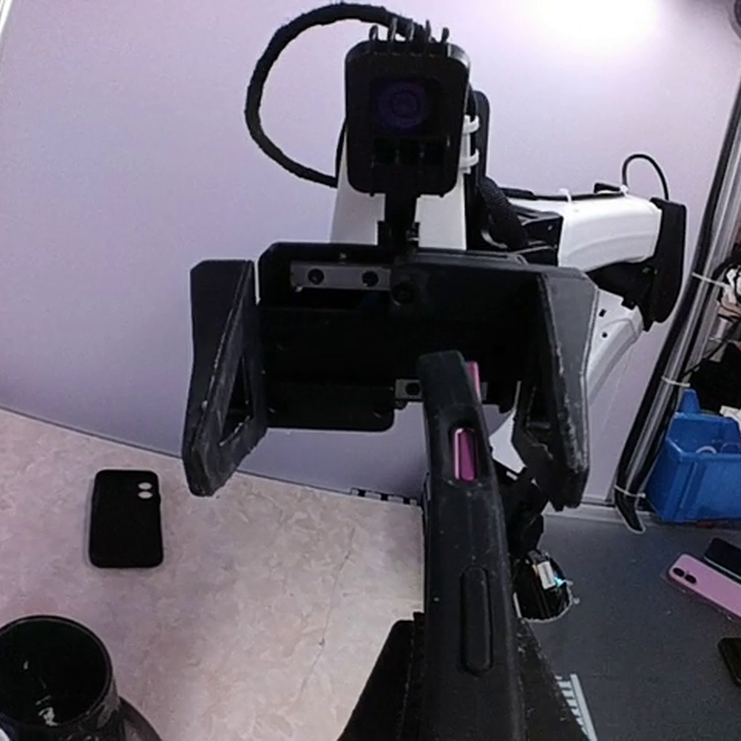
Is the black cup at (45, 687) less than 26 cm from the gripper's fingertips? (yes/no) No.
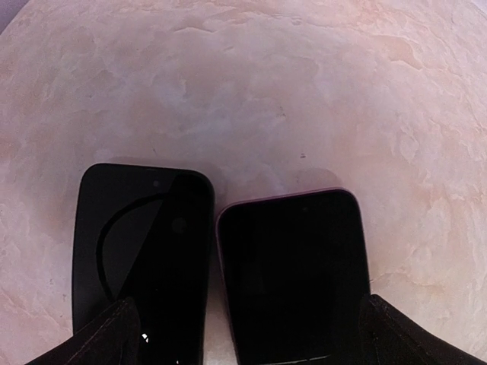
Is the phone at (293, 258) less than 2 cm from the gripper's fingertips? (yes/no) No.
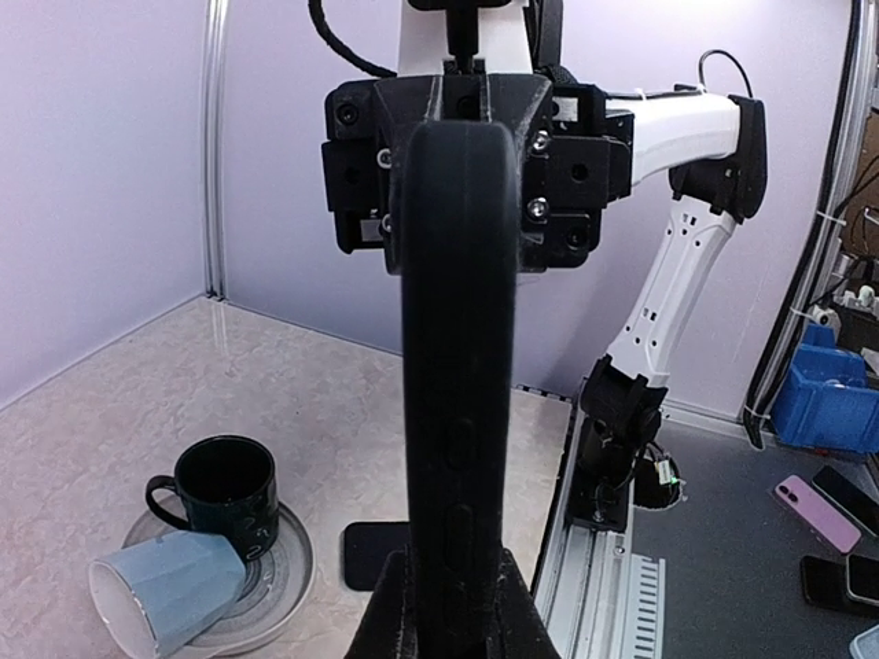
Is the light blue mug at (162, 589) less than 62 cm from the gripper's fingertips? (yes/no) Yes.
